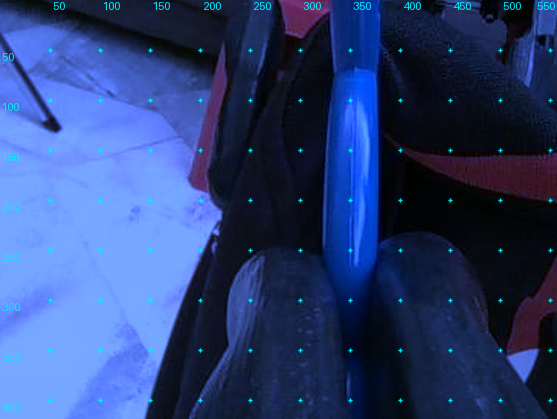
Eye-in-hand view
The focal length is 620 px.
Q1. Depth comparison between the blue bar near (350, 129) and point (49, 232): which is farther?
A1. point (49, 232)

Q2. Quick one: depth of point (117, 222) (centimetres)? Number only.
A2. 117.0

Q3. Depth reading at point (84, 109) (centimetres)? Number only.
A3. 137.8

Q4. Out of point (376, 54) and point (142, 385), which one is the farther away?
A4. point (142, 385)

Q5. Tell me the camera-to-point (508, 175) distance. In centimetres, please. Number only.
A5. 12.4

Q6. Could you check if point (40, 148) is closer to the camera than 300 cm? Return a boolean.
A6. true

